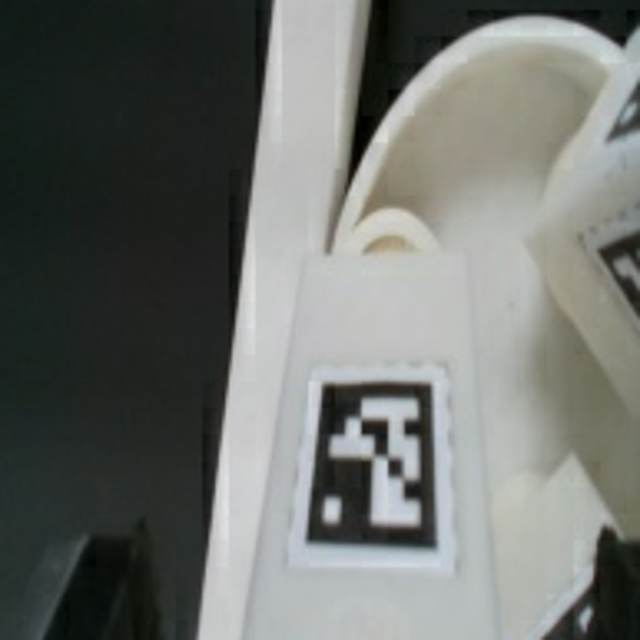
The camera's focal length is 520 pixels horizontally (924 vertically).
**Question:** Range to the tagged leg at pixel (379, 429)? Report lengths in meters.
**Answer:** Approximately 0.087m.

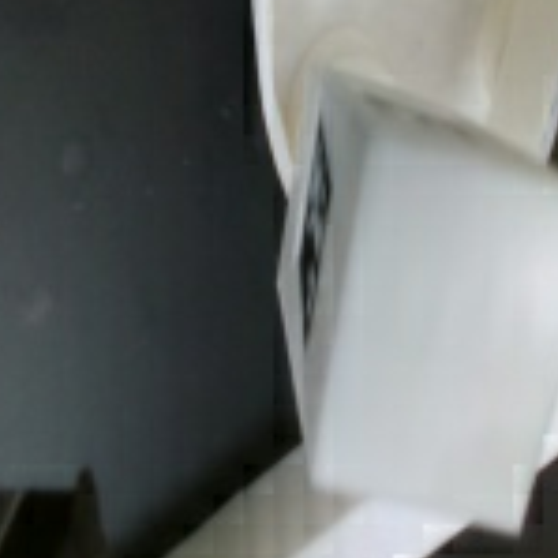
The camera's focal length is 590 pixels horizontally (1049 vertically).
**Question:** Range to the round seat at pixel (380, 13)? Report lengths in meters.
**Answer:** Approximately 0.170m.

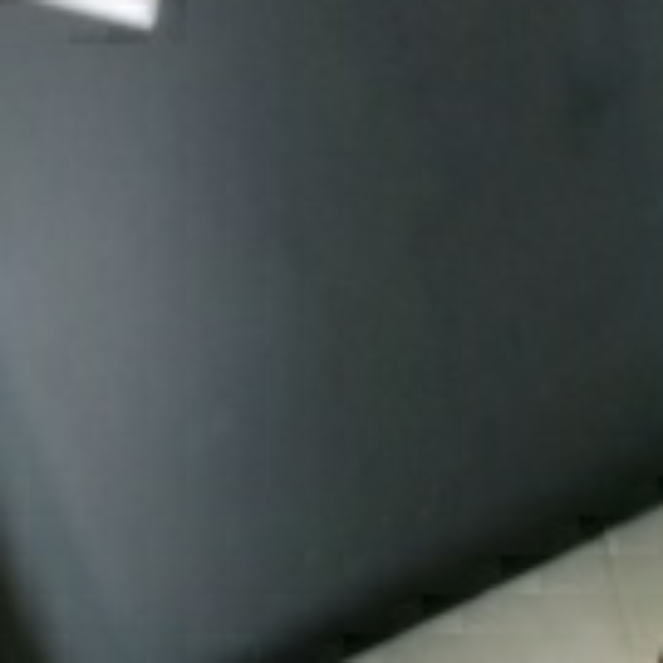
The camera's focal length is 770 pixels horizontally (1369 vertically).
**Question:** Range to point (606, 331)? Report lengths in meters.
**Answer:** Approximately 0.179m.

